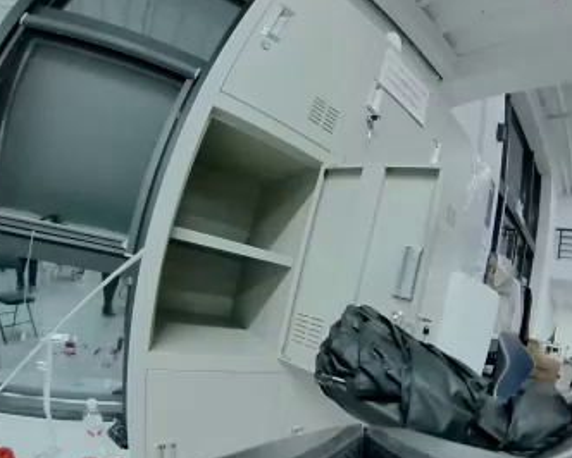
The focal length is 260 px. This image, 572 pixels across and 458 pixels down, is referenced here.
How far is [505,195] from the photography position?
2935mm

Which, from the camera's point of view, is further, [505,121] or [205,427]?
[505,121]

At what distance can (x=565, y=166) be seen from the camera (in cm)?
390.5

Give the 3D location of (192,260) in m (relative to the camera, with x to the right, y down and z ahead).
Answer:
(-0.293, 0.090, 0.826)

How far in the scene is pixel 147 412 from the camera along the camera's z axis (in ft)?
1.223

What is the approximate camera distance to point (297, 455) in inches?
2.46

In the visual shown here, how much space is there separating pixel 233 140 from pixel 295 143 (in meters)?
0.136

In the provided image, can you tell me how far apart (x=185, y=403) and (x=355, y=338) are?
0.391 m

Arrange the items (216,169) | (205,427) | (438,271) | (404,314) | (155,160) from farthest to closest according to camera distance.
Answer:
(155,160) > (216,169) > (438,271) > (205,427) > (404,314)

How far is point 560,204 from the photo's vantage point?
14.182ft

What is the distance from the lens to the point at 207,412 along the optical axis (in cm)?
41.6

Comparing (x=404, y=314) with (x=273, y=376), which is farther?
(x=273, y=376)

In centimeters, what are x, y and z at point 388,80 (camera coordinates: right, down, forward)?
(25.7, -43.1, 67.8)

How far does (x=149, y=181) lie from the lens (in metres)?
1.031

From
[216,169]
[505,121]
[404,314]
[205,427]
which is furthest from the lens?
[505,121]

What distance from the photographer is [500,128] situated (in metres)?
2.147

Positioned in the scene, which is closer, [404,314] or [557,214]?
[404,314]

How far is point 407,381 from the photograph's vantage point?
0.146 metres

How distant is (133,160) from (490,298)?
165.0 cm

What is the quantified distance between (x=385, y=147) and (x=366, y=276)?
392mm

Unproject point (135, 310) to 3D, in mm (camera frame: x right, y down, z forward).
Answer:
(-241, 114, 390)

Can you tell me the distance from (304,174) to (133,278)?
2.616 ft

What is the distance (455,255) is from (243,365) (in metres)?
0.820
